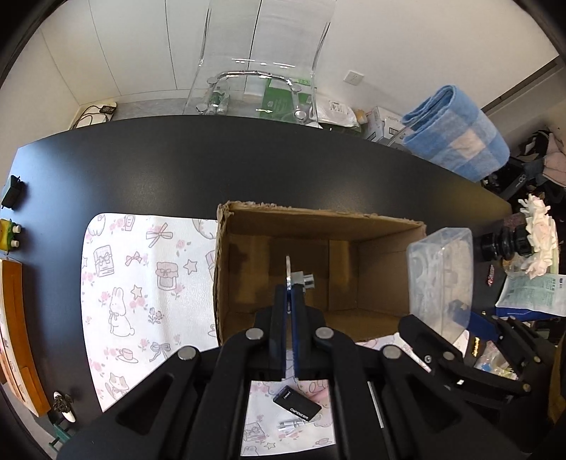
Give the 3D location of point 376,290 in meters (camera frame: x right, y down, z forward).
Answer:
(0.115, 0.072, 0.254)

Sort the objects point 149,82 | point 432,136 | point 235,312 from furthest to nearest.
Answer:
point 149,82, point 432,136, point 235,312

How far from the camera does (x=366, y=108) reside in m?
1.106

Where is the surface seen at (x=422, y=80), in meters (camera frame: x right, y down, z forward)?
(0.735, -0.832, 0.776)

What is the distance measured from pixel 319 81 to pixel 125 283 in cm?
119.4

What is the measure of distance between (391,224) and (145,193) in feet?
1.003

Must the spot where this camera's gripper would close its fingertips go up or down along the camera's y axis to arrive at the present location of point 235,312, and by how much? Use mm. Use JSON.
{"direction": "down", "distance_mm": 61}

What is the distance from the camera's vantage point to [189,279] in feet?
0.816

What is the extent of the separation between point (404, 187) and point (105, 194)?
507 millimetres

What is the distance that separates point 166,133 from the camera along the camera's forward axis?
0.892 ft

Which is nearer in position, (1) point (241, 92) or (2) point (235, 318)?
(2) point (235, 318)

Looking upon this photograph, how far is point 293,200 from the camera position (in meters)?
0.298

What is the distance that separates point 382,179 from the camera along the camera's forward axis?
1.132ft

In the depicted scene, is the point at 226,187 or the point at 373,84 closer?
the point at 226,187

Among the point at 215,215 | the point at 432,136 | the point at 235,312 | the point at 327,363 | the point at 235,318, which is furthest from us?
the point at 432,136

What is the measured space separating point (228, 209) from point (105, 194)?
24.9cm

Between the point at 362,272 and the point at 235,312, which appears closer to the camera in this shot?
the point at 235,312

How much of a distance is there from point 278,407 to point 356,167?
39.6cm

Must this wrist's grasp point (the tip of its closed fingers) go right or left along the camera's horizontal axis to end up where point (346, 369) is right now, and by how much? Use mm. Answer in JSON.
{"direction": "right", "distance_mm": 20}

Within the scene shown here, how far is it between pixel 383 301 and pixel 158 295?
0.283 meters

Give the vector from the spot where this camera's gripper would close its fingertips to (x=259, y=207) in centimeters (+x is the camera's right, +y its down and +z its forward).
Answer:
(-2.0, -5.4, 2.2)

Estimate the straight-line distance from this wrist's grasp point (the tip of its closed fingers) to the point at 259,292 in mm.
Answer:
140

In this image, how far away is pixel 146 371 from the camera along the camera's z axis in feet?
0.680

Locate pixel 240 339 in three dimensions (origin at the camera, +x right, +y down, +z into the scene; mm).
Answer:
(-18, 40, 74)

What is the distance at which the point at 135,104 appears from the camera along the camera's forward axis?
3.097 ft

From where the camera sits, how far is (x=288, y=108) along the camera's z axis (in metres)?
0.956

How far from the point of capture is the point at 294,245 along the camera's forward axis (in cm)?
27.9
